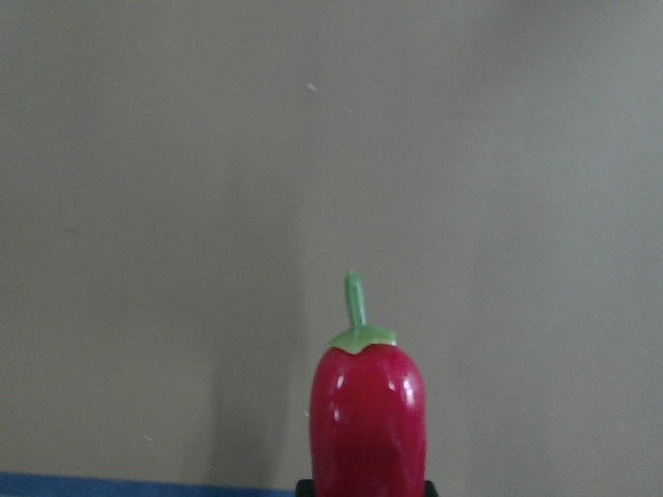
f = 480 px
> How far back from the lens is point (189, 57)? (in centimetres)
approx. 24.5 centimetres
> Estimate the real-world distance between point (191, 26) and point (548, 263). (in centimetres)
approx. 22.1 centimetres
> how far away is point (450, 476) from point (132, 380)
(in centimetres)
approx. 15.7 centimetres
